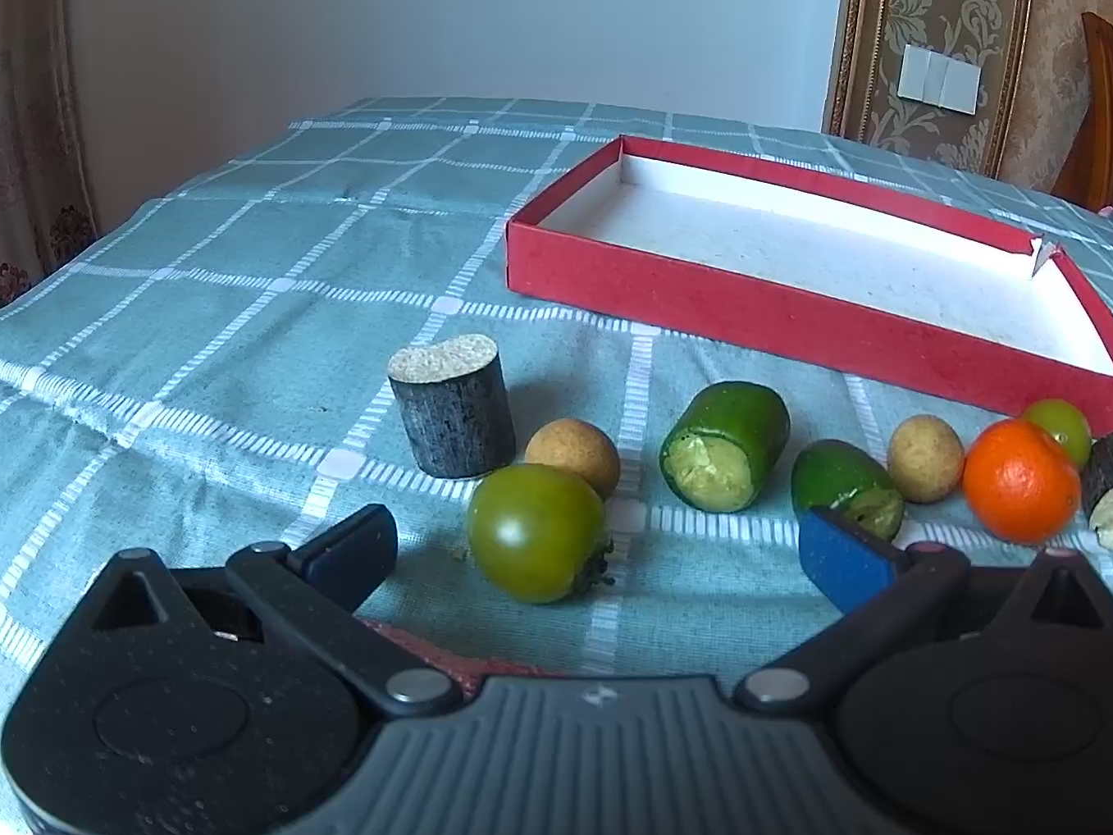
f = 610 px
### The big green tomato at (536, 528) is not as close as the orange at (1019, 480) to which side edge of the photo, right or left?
Right

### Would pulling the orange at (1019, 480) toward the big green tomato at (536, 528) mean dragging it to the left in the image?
Yes

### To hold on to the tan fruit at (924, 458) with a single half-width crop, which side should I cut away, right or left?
Left

